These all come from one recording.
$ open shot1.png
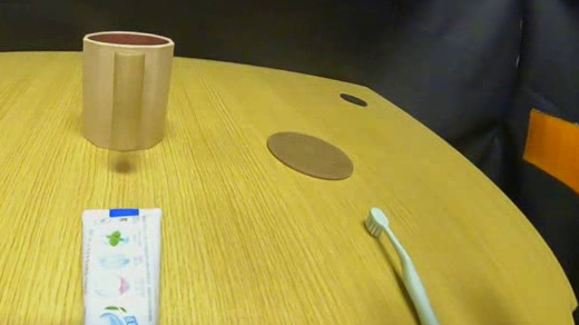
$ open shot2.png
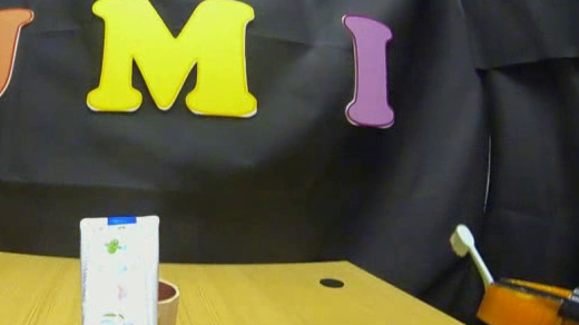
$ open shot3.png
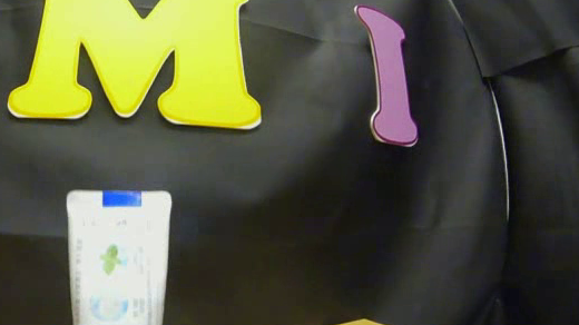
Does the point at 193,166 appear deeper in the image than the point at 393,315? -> no
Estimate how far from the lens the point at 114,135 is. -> It's roughly 38.7 centimetres from the lens.
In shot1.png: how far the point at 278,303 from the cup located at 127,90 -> About 18.4 centimetres apart.
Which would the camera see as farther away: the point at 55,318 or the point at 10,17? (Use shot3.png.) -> The farther one is the point at 10,17.
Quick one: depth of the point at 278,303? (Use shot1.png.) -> 18.7 centimetres, roughly.
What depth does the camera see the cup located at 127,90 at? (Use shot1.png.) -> About 22.4 centimetres.
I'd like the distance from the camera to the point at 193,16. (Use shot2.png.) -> Somewhere near 68.5 centimetres.
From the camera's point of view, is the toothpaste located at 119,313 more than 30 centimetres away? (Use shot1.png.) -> no
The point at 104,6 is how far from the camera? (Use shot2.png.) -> 61.5 centimetres.
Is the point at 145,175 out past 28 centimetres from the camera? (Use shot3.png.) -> yes
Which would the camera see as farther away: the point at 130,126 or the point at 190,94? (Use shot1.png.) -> Probably the point at 190,94.
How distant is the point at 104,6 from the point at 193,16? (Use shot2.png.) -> They're about 18.9 centimetres apart.
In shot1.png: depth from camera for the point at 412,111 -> Roughly 84.5 centimetres.
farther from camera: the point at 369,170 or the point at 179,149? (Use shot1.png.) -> Looks like the point at 369,170.
